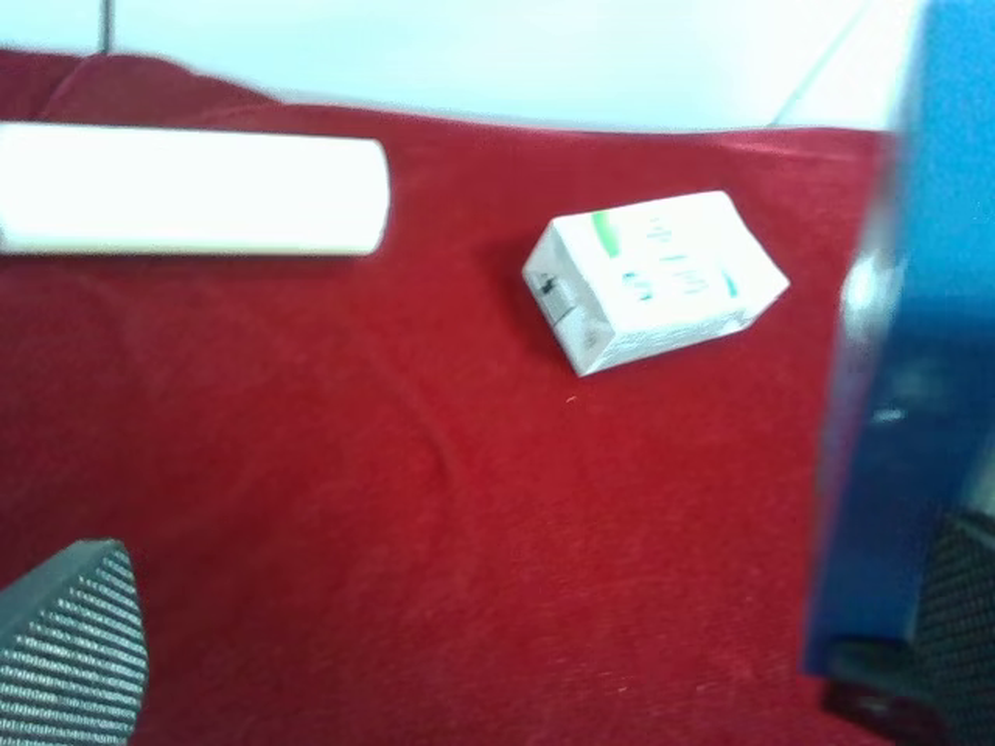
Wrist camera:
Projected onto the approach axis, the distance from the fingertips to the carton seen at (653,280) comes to 318 mm.
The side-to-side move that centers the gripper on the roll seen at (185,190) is 125 mm to the left.
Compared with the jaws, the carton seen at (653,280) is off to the right.
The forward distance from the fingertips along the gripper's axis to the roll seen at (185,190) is 276 mm.
